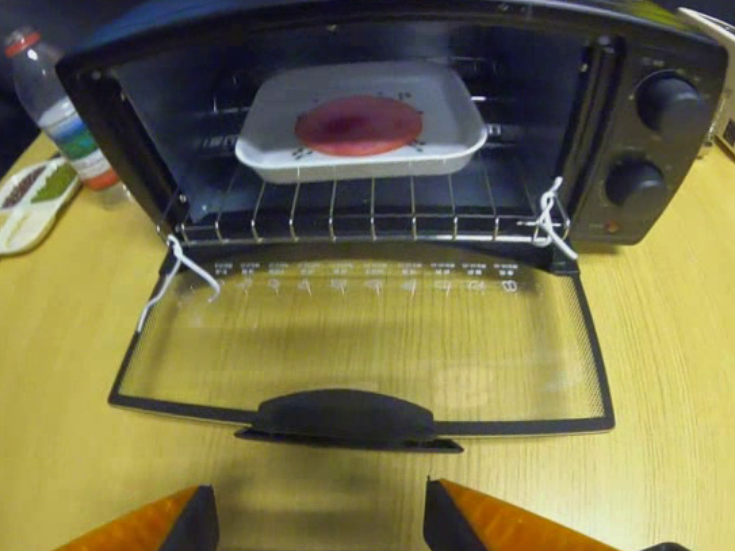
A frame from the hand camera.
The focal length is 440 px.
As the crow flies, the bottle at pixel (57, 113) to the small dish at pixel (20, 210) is 18.9 cm.
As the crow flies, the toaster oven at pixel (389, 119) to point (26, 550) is 41.5 cm.
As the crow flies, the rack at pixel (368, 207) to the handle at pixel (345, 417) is 14.4 cm.
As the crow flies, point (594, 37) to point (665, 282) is 20.3 cm.
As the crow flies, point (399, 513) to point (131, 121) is 28.3 cm.
